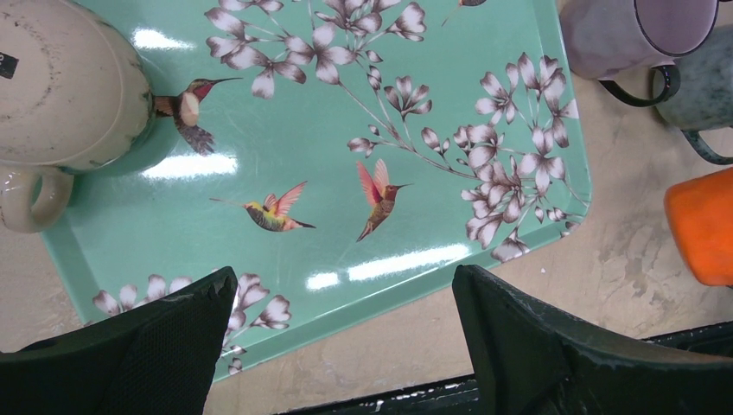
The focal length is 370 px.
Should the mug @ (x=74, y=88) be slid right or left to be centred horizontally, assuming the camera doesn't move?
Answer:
right
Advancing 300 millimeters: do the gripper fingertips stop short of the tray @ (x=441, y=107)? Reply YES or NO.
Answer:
NO
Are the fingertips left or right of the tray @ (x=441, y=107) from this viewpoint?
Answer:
left
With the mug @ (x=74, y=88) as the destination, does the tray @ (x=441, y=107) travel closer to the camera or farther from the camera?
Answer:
closer
